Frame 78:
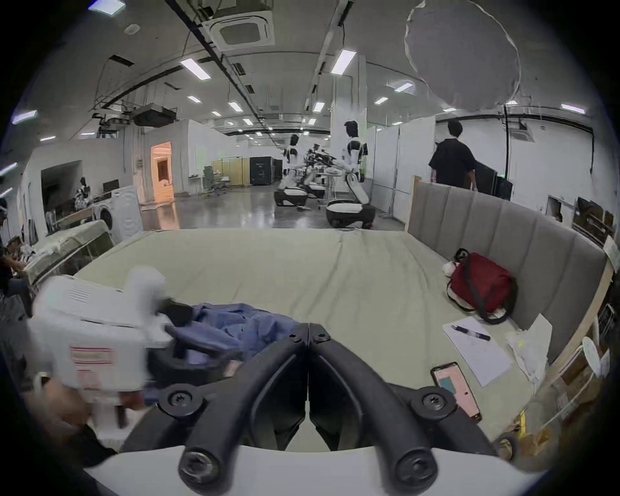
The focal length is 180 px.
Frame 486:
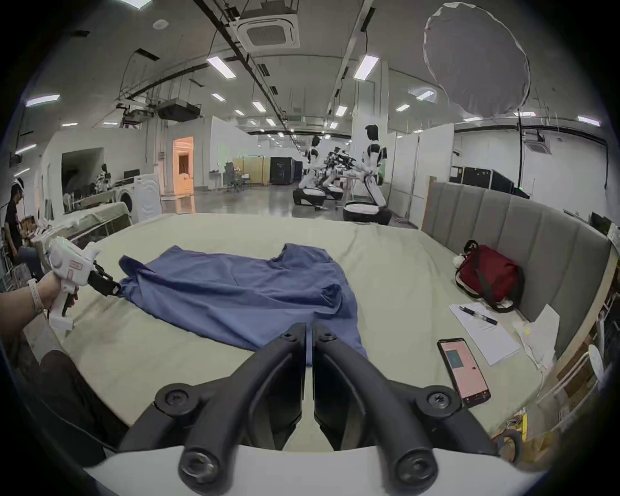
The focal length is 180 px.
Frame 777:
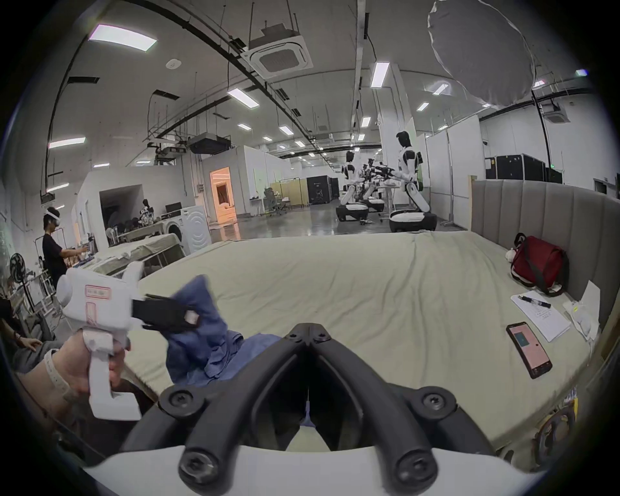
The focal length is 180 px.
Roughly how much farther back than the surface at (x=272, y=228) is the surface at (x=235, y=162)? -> Around 2.13 metres.
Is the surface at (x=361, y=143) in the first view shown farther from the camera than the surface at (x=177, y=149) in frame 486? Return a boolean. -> False
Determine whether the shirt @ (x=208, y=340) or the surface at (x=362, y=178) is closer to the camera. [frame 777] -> The shirt @ (x=208, y=340).
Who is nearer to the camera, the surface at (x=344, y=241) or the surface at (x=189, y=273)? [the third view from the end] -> The surface at (x=189, y=273).
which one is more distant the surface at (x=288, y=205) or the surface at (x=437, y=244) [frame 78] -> The surface at (x=288, y=205).
